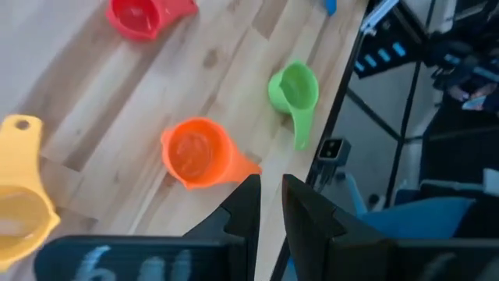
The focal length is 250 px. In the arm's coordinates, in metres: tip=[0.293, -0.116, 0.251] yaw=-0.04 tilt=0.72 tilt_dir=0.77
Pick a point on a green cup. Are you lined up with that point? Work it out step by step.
Green cup: at (293, 84)
Spot straight below the gripper: (158, 183)
Offset right in the picture ≈ 0.215 m
Offset up in the picture ≈ 0.169 m
Picture right, in the arm's axes = (cos(yaw), sin(yaw)) = (cos(-0.04), sin(-0.04)) = (0.999, -0.040)
Picture up, in the arm's axes = (-sin(yaw), cos(yaw)) = (0.040, 0.999)
Move = offset right × picture right + offset up × picture up = 0.215 × (0.999, -0.040) + 0.169 × (0.040, 0.999) = (0.222, 0.160) m
Goal = tip + move = (0.293, -0.116) + (0.222, 0.160) = (0.515, 0.044) m
Distance to move = √(0.222² + 0.160²) = 0.274 m
Lined up (within 0.02 m)? 0.274 ≥ 0.02, so no
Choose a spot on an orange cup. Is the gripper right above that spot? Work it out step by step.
Orange cup: at (205, 161)
Spot straight below the gripper: (158, 183)
Offset right in the picture ≈ 0.062 m
Offset up in the picture ≈ 0.029 m
Picture right, in the arm's axes = (cos(yaw), sin(yaw)) = (cos(-0.04), sin(-0.04)) = (0.999, -0.040)
Picture up, in the arm's axes = (-sin(yaw), cos(yaw)) = (0.040, 0.999)
Move = offset right × picture right + offset up × picture up = 0.062 × (0.999, -0.040) + 0.029 × (0.040, 0.999) = (0.063, 0.026) m
Goal = tip + move = (0.293, -0.116) + (0.063, 0.026) = (0.356, -0.090) m
Distance to move = √(0.063² + 0.026²) = 0.068 m
Lined up (within 0.02 m)? 0.068 ≥ 0.02, so no
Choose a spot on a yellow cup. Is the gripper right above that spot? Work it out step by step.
Yellow cup: at (30, 219)
Spot straight below the gripper: (158, 183)
Offset right in the picture ≈ -0.128 m
Offset up in the picture ≈ -0.037 m
Picture right, in the arm's axes = (cos(yaw), sin(yaw)) = (cos(-0.04), sin(-0.04)) = (0.999, -0.040)
Picture up, in the arm's axes = (-sin(yaw), cos(yaw)) = (0.040, 0.999)
Move = offset right × picture right + offset up × picture up = -0.128 × (0.999, -0.040) + (-0.037) × (0.040, 0.999) = (-0.129, -0.032) m
Goal = tip + move = (0.293, -0.116) + (-0.129, -0.032) = (0.164, -0.148) m
Distance to move = √((-0.129)² + (-0.032)²) = 0.133 m
Lined up (within 0.02 m)? 0.133 ≥ 0.02, so no
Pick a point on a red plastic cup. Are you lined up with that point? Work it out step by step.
Red plastic cup: at (139, 18)
Spot straight below the gripper: (158, 183)
Offset right in the picture ≈ -0.038 m
Offset up in the picture ≈ 0.215 m
Picture right, in the arm's axes = (cos(yaw), sin(yaw)) = (cos(-0.04), sin(-0.04)) = (0.999, -0.040)
Picture up, in the arm's axes = (-sin(yaw), cos(yaw)) = (0.040, 0.999)
Move = offset right × picture right + offset up × picture up = -0.038 × (0.999, -0.040) + 0.215 × (0.040, 0.999) = (-0.029, 0.216) m
Goal = tip + move = (0.293, -0.116) + (-0.029, 0.216) = (0.264, 0.100) m
Distance to move = √((-0.029)² + 0.216²) = 0.218 m
Lined up (within 0.02 m)? 0.218 ≥ 0.02, so no
